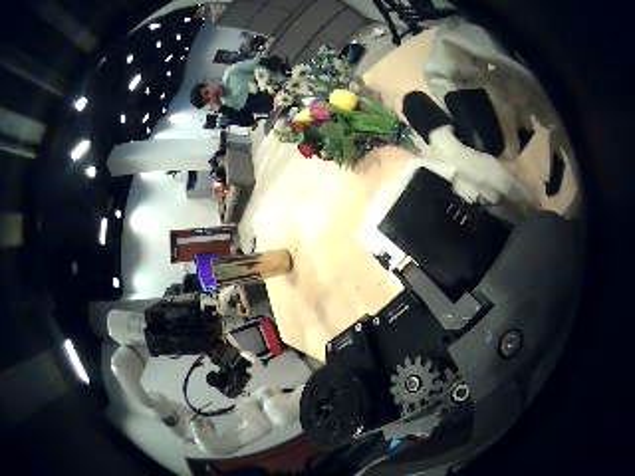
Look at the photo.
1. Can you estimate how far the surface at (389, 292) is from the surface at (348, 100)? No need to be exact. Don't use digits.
Thirty-seven centimetres
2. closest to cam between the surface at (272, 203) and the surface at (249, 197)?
The surface at (272, 203)
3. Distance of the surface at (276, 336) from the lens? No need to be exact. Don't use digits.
One hundred fifty-two centimetres
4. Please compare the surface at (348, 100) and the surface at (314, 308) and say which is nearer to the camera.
The surface at (348, 100)
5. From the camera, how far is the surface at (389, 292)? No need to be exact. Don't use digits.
Twenty-eight centimetres
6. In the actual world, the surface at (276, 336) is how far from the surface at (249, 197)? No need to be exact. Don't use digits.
Two hundred eighty-two centimetres
